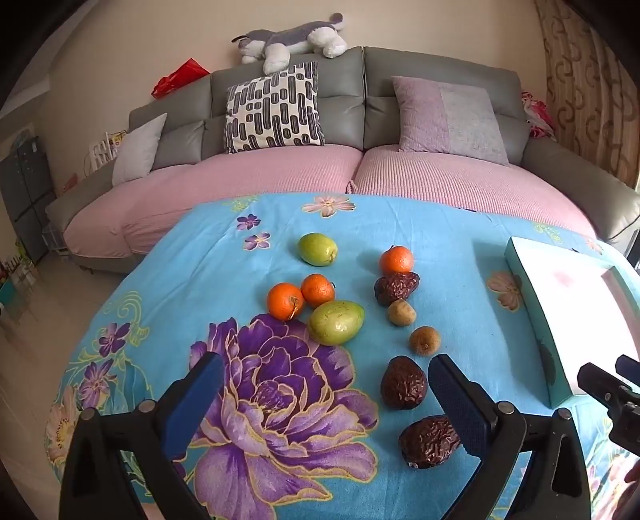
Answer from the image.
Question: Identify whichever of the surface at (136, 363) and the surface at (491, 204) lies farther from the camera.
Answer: surface at (491, 204)

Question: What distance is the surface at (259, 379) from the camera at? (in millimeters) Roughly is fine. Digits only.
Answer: 189

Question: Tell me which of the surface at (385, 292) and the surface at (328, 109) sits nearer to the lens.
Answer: surface at (385, 292)

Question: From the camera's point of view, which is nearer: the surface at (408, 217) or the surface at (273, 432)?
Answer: surface at (273, 432)

